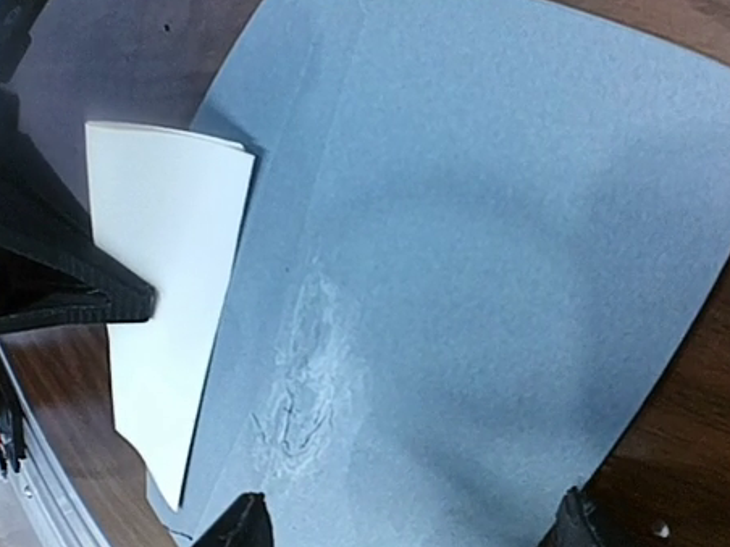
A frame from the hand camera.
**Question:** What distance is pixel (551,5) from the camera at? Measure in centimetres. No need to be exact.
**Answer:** I'd say 9cm.

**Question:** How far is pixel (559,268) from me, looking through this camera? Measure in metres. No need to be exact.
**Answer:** Pixel (559,268) sits about 0.09m away.

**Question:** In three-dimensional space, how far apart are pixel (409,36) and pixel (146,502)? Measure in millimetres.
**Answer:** My estimate is 213mm.

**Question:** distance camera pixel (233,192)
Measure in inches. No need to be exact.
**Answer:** Looks like 6in.

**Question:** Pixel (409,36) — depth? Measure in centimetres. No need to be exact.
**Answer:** Somewhere near 11cm.

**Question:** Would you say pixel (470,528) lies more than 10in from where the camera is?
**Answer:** No

